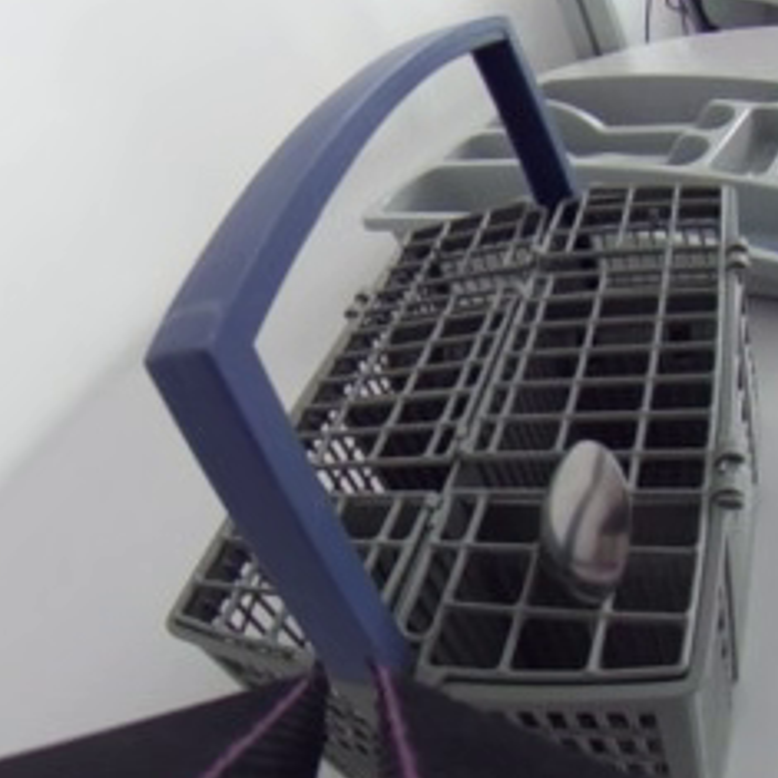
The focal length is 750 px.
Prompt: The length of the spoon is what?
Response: 1.3 inches

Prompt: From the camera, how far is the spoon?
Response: 6.1 inches

